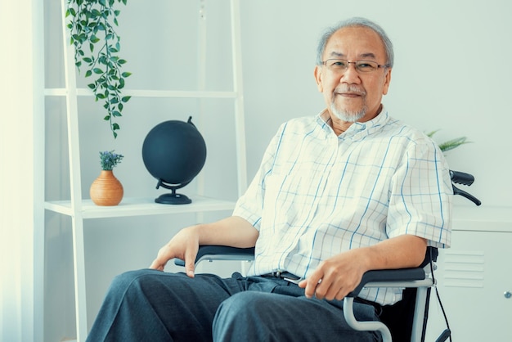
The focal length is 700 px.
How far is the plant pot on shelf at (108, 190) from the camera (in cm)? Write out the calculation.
Edge pixels: (106, 170), (106, 206)
Real size ≈ 13.0 cm
Size in pixels = 206 - 170 = 36 px
Depth = focal length * real size / size in pixels = 700 * 13.0 / 36 = 252.8 cm
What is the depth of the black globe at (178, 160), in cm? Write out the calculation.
Edge pixels: (173, 119), (173, 204)
Real size ≈ 30.4 cm
Size in pixels = 204 - 119 = 85 px
Depth = focal length * real size / size in pixels = 700 * 30.4 / 85 = 250.4 cm
